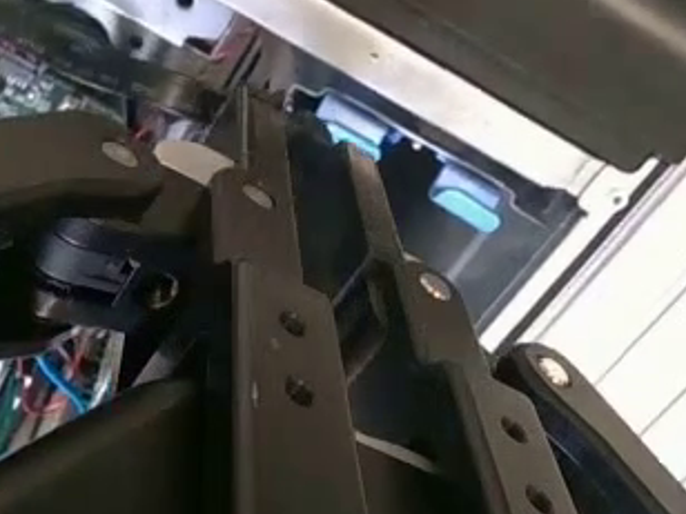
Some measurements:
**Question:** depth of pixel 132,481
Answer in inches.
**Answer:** 3.0

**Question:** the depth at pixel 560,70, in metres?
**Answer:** 0.174

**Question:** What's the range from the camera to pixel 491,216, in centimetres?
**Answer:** 19.7

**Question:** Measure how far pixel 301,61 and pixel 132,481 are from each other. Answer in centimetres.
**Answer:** 13.0

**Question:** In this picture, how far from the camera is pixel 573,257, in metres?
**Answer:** 0.200

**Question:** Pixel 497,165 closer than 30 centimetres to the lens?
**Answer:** yes

